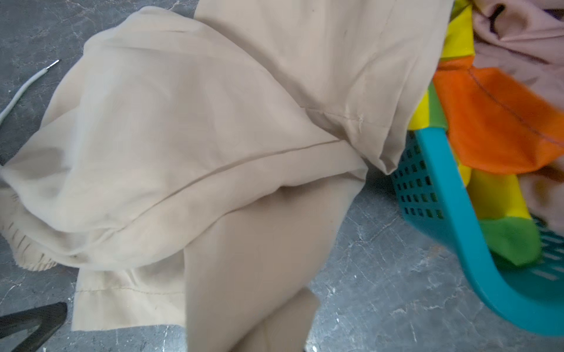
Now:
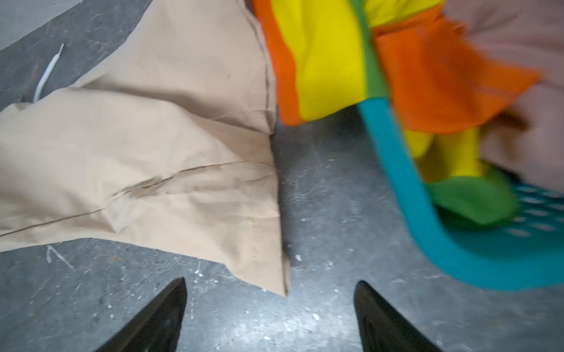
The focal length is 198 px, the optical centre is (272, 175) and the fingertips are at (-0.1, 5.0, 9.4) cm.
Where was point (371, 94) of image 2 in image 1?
[432, 123]
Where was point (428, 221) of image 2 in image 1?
[483, 260]
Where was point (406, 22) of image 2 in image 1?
[445, 64]
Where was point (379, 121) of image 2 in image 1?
[437, 151]
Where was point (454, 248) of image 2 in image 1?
[510, 290]
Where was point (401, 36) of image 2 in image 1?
[452, 75]
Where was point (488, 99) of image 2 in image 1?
[548, 148]
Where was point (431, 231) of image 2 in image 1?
[486, 271]
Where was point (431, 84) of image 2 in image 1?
[482, 124]
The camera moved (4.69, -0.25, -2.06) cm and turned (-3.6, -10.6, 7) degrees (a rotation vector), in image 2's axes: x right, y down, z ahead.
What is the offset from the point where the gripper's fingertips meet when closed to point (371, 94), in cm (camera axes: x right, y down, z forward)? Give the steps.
Match in image 1: (432, 123)
Lens distortion: small
With the camera's turn undone = (432, 123) rotated by (3.6, 10.6, -7) degrees = (499, 71)
Disparity in x = 499 - 371 = 128 px
Pixels from centre = 499 - 272 = 227 px
Depth = (focal length × move right - pixels from centre × move ahead) / disparity = (198 × 4.69 - 227 × (-2.06)) / 128 = (928.62 - (-467.62)) / 128 = 1396.24 / 128 = 10.9 cm
Right of the camera ≈ 5.5 cm
Down from the camera ≈ -4.2 cm
Offset = (right, down, depth) - fingertips = (5.5, -4.2, 10.9) - (-0.1, 5.0, 9.4) = (5.6, -9.2, 1.5) cm
Between the fingers? no
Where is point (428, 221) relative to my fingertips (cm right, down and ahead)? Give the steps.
Match in image 1: (483, 260)
Lens distortion: small
With the camera's turn undone = (483, 260) rotated by (3.6, 10.6, -7) degrees = (586, 231)
Disparity in x = 586 - 428 = 158 px
Pixels from centre = 586 - 272 = 314 px
Depth = (focal length × move right - pixels from centre × move ahead) / disparity = (198 × 4.69 - 314 × (-2.06)) / 158 = (928.62 - (-646.84)) / 158 = 1575.46 / 158 = 10.0 cm
Right of the camera = (x - centre x) × depth / focal length = (428 - 272) × 10.0 / 198 = 7.9 cm
Down from the camera = (y - centre y) × depth / focal length = (221 - 175) × 10.0 / 198 = 2.3 cm
Offset = (right, down, depth) - fingertips = (7.9, 2.3, 10.0) - (-0.1, 5.0, 9.4) = (8.0, -2.7, 0.6) cm
Between the fingers? no
